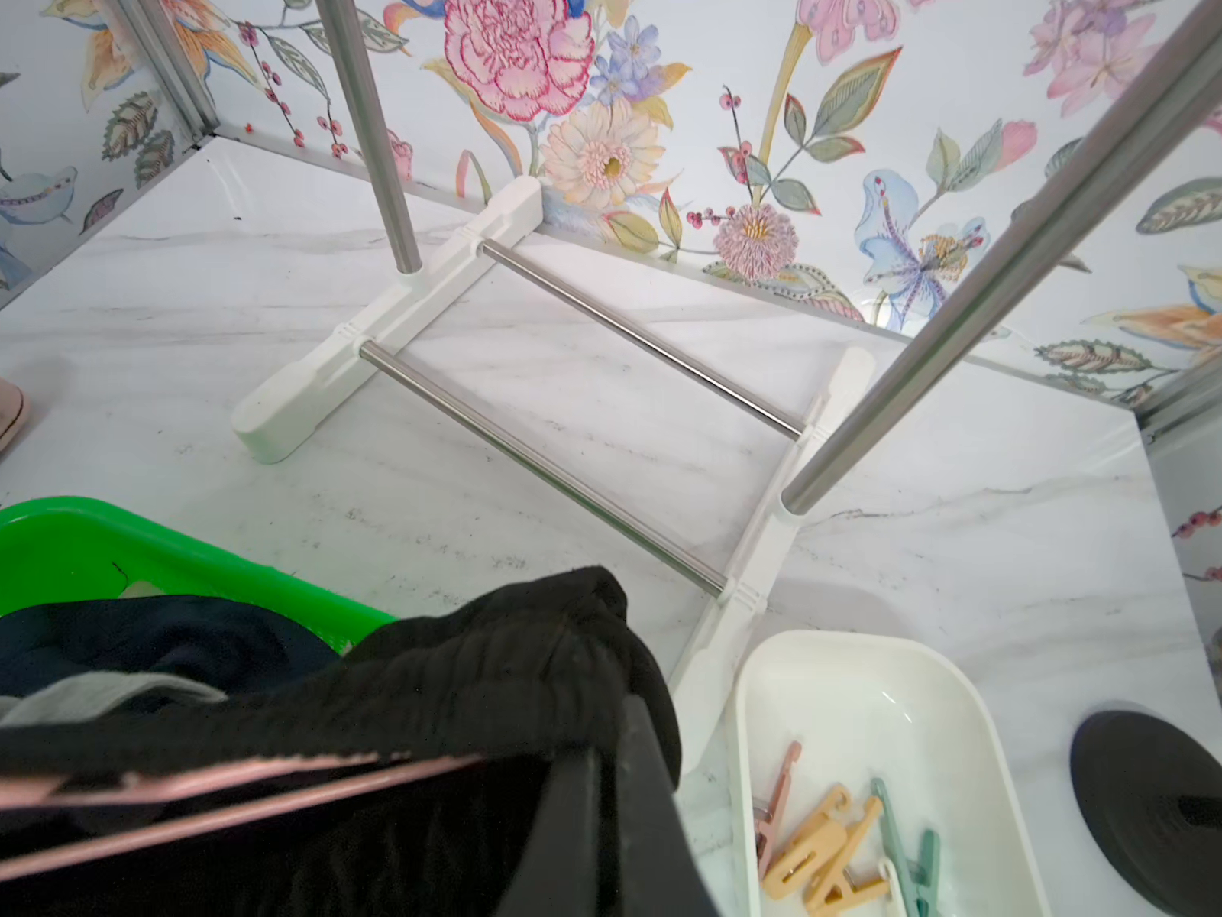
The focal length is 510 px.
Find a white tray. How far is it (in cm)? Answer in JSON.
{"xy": [883, 711], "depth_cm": 36.9}
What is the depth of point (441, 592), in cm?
38.9
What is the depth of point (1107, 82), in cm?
39.3
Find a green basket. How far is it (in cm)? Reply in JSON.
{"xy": [58, 549], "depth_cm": 31.4}
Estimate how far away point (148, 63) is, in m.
0.604
